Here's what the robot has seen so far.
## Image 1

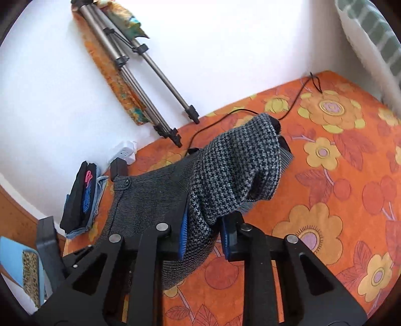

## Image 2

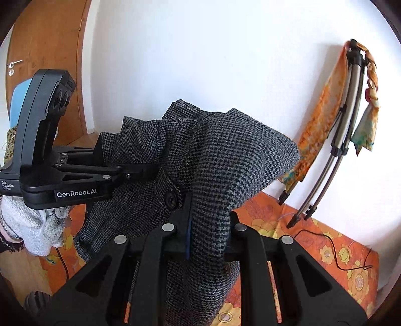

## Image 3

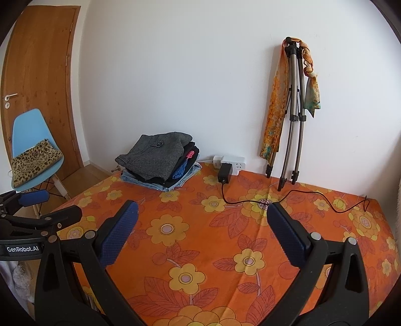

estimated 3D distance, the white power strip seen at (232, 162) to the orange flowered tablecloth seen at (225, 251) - 33 cm
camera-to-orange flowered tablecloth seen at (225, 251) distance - 29 cm
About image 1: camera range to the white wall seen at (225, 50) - 31 cm
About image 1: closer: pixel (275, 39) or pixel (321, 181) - pixel (321, 181)
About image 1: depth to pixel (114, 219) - 28 cm
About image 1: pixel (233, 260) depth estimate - 7 cm
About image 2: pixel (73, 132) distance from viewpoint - 121 cm
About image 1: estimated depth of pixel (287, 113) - 29 cm
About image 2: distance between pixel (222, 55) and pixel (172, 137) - 37 cm
